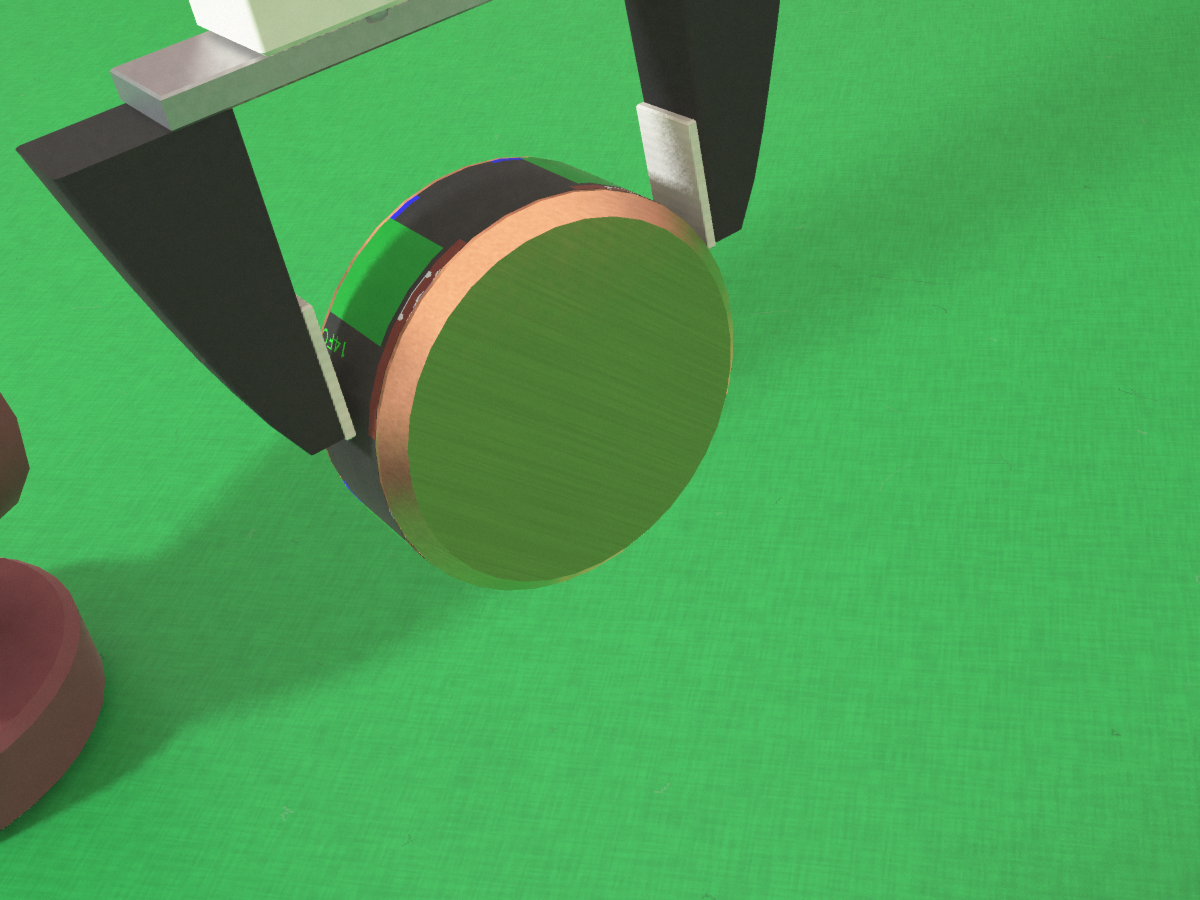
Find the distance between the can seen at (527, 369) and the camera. about 28.4 centimetres
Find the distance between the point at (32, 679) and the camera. about 50.9 centimetres
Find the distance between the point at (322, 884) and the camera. about 46.7 centimetres
